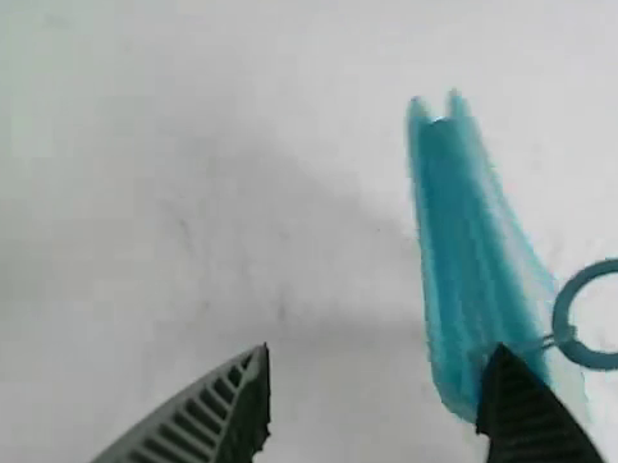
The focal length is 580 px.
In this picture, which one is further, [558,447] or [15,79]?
[15,79]

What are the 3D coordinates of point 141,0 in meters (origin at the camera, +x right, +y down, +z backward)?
(-0.096, -0.132, -0.329)

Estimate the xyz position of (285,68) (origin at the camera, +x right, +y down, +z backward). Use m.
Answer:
(-0.013, -0.093, -0.333)

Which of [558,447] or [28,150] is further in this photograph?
[28,150]

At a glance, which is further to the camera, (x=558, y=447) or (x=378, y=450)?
(x=378, y=450)

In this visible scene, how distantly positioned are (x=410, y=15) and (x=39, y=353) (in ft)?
0.908

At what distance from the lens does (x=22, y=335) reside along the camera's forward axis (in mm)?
275

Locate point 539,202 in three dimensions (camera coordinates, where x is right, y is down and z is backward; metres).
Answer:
(0.130, -0.016, -0.337)

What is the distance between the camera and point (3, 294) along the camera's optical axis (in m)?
0.277

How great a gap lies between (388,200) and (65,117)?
180 mm

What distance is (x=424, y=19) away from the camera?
352 mm

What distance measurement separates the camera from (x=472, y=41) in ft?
1.157

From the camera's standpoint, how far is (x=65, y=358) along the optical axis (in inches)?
10.92

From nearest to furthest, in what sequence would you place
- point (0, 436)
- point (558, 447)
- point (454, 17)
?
point (558, 447), point (0, 436), point (454, 17)

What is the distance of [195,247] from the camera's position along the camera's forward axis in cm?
30.2

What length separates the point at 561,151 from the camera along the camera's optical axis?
0.346m

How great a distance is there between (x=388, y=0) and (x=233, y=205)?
15.7cm

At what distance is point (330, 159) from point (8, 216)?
171mm

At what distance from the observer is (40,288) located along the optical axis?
0.927 feet

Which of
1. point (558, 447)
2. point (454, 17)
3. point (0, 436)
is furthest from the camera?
point (454, 17)

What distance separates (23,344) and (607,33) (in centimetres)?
37.5

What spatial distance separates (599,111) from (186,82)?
0.243m

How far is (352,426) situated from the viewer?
11.42 inches
